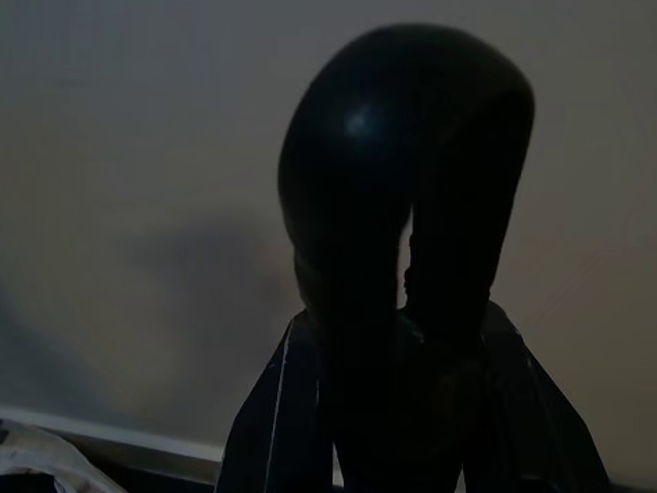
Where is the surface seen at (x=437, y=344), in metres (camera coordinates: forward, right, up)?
(0.072, 0.014, -0.012)

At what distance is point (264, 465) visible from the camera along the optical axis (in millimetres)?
68

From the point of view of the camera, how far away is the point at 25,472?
55.1 cm

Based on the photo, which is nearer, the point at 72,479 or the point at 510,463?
the point at 510,463

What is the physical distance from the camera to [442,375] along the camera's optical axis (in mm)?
72

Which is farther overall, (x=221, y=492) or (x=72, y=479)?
(x=72, y=479)

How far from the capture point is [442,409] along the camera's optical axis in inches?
2.87

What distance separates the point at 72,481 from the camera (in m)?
0.531

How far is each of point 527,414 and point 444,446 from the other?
0.039 feet

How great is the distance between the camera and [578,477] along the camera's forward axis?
0.067m

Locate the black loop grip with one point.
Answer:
(408, 158)

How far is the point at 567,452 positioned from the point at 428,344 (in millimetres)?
21

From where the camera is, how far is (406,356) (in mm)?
70

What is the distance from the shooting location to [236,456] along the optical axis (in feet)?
0.232

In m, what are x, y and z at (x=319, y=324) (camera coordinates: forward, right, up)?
(0.065, -0.001, -0.009)

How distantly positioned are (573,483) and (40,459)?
0.564 m
